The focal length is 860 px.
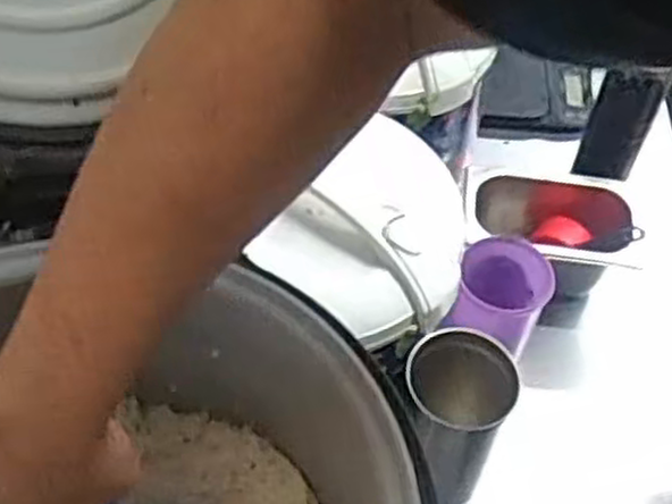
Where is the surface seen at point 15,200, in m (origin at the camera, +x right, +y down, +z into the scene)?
(-0.197, -0.032, 0.528)

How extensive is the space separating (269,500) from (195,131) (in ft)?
1.06

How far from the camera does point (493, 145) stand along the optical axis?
1.02 metres

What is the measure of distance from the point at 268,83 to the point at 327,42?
28 mm

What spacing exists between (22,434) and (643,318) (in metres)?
0.61

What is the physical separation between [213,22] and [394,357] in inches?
15.30

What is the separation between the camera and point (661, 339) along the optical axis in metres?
0.80

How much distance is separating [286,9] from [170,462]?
39.3 cm

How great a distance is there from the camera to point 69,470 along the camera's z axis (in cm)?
41.0

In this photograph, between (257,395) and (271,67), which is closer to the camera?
(271,67)

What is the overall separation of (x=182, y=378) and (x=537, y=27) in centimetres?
37.5

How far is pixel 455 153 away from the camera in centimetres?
87.7

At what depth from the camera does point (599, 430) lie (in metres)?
0.83

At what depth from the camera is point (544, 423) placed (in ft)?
2.74

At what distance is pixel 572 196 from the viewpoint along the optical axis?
2.845ft

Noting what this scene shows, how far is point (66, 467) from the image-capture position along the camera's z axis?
1.337ft

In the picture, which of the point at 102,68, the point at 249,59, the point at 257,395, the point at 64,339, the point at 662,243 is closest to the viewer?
the point at 249,59

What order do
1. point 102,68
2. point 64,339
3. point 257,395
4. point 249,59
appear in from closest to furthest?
1. point 249,59
2. point 64,339
3. point 102,68
4. point 257,395

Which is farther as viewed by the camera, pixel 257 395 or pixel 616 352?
pixel 616 352

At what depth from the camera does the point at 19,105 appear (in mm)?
504

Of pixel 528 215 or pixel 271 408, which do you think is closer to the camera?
pixel 271 408

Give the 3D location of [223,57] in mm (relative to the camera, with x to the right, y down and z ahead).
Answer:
(-44, -75, 333)

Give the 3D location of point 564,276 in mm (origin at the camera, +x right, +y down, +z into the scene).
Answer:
(223, 24, 835)
